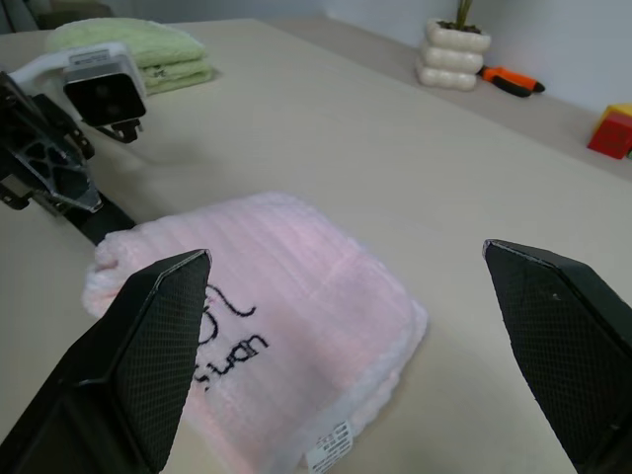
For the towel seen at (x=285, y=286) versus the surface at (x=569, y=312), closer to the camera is the surface at (x=569, y=312).
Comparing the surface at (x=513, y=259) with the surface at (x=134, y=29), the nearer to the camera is the surface at (x=513, y=259).
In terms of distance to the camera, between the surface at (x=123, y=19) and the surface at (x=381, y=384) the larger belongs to the surface at (x=123, y=19).
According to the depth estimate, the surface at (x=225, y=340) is 18.4 cm from the camera.
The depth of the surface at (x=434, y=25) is 58.2 cm.
